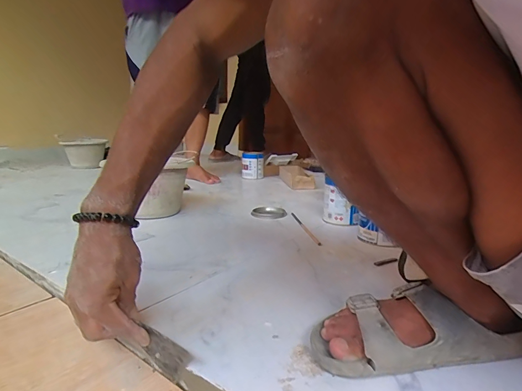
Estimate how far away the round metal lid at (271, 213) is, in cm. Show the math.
Edges: (251, 211), (287, 214)
Actual span: about 11.0 cm
Apparent span = sqrt((287 - 251)^2 + (214 - 211)^2) = 36 px
Focal length: about 340 px
Depth = focal length * actual span / apparent span = 340 * 11.0 / 36 = 103.9 cm
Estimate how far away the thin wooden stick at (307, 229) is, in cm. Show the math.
Edges: (291, 213), (321, 245)
Actual span: about 11.6 cm
Apparent span = sqrt((321 - 291)^2 + (245 - 213)^2) = 44 px
Depth = focal length * actual span / apparent span = 340 * 11.6 / 44 = 89.6 cm
